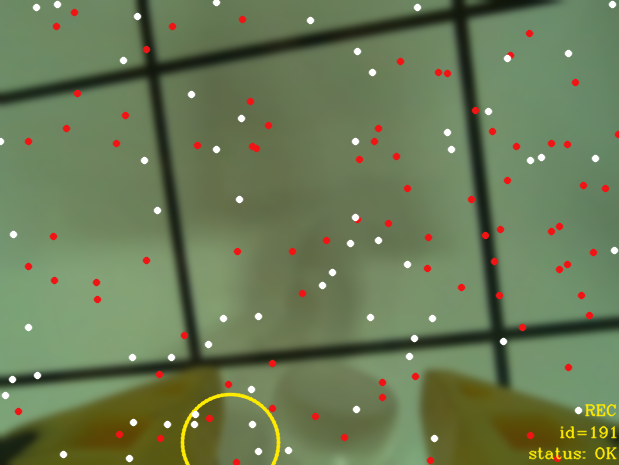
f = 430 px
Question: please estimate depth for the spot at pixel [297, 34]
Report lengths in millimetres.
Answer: 135 millimeters

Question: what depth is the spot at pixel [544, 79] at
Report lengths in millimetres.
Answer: 126 millimeters

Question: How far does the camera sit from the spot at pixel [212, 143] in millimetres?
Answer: 141 millimeters

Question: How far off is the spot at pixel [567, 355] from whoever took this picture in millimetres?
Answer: 130 millimeters

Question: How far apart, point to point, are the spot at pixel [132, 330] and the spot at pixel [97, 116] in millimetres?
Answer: 75 millimeters

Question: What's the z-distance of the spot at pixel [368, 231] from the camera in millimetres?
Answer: 136 millimeters

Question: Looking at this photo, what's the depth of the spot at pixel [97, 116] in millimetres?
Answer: 145 millimeters

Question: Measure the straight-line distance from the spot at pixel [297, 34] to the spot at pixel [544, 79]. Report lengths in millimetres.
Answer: 77 millimeters

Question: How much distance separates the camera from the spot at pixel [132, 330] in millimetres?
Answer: 148 millimeters

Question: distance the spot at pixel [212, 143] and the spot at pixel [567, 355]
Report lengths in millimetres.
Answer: 132 millimeters

